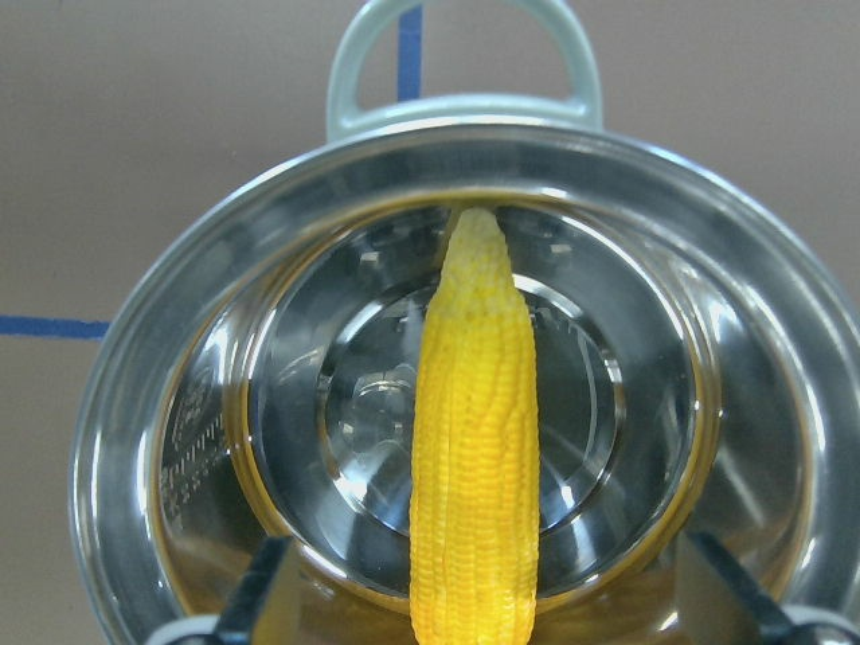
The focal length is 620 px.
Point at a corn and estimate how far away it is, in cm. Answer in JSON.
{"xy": [473, 507], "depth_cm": 22.3}
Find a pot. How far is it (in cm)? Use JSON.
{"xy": [246, 410], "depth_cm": 26.0}
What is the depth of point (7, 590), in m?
0.346
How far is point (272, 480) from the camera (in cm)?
27.4
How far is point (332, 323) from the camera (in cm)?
26.0
